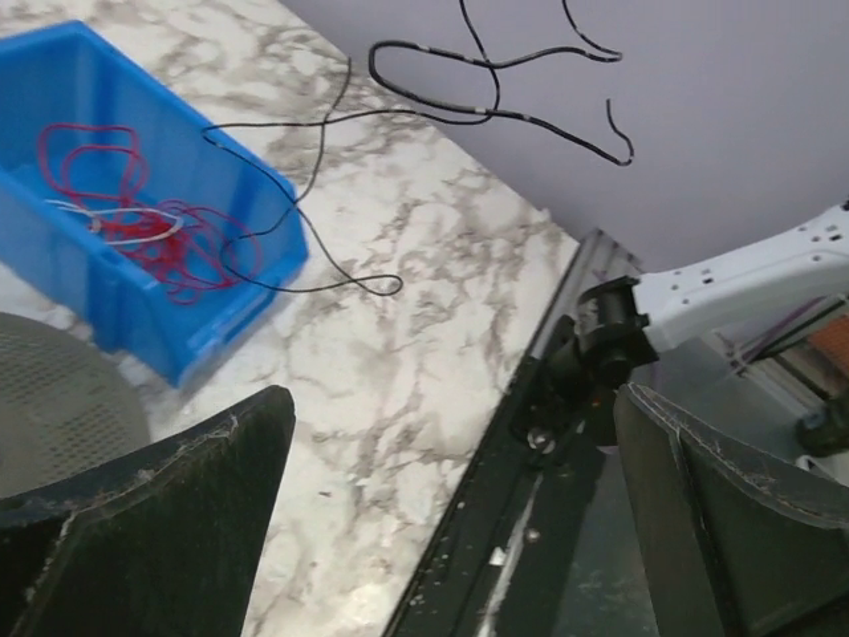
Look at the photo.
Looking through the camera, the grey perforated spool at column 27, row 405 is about 32.5 cm away.
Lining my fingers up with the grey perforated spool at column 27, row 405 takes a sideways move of 25.3 cm to the left.
